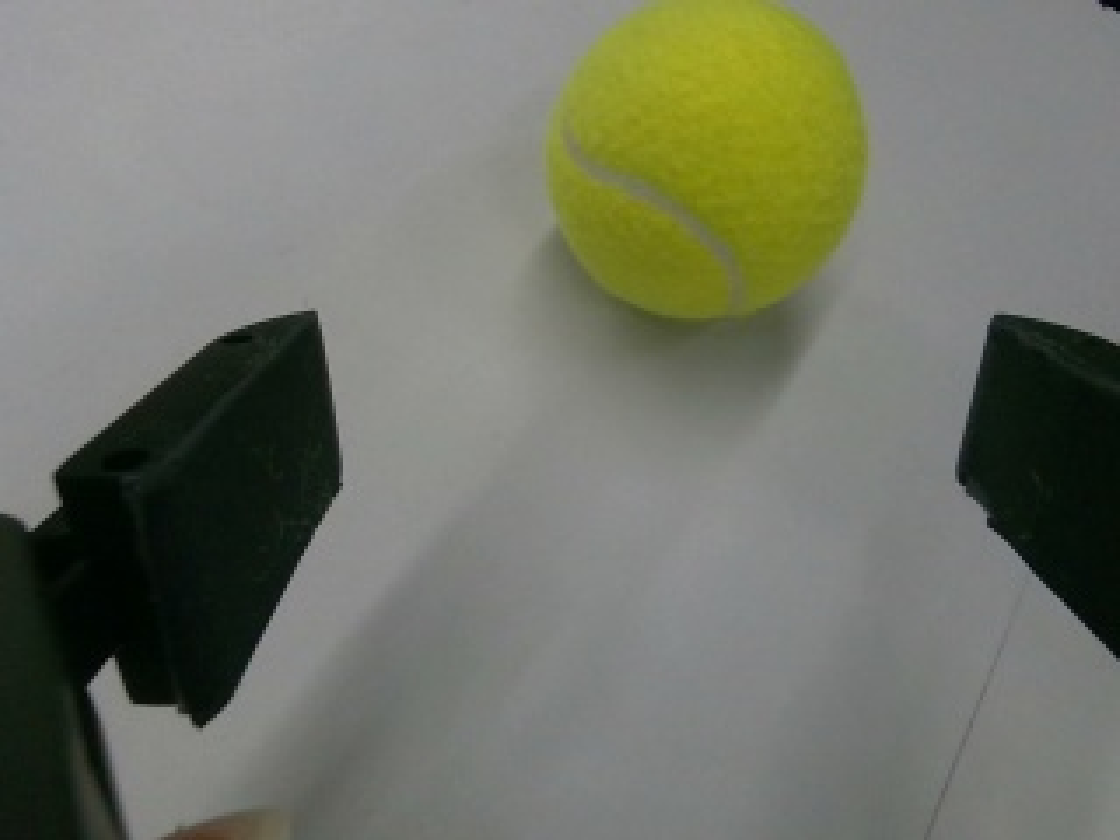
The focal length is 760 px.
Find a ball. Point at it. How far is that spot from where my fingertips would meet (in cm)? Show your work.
Where the fingertips would meet: pixel (635, 387), depth ≈ 10.8 cm
Ball: pixel (708, 159), depth ≈ 13.5 cm
Ahead = object depth - fingertip depth = 13.5 - 10.8 = 2.7 cm
Right of the fingertips ≈ 1.4 cm
Down from the fingertips ≈ -4.2 cm
Distance = sqrt(ahead^2 + right^2 + down^2) = sqrt(2.7^2 + 1.4^2 + (-4.2)^2) = 5.2 cm
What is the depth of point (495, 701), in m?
0.13
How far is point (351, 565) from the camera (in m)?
0.14
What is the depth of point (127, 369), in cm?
15.1
